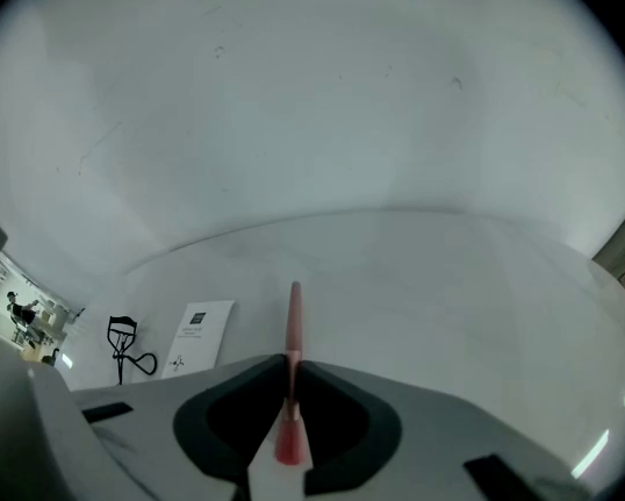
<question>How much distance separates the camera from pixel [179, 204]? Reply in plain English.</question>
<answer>It's about 0.176m away.</answer>
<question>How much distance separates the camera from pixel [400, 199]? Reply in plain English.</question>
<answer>It's about 0.177m away.</answer>
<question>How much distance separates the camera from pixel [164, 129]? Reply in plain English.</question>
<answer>It's about 0.115m away.</answer>
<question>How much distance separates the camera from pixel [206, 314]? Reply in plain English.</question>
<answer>It's about 0.134m away.</answer>
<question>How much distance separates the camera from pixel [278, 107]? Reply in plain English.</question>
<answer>It's about 0.119m away.</answer>
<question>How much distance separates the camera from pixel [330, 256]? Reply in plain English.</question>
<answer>It's about 0.154m away.</answer>
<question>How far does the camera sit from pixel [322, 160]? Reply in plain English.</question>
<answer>0.153m from the camera.</answer>
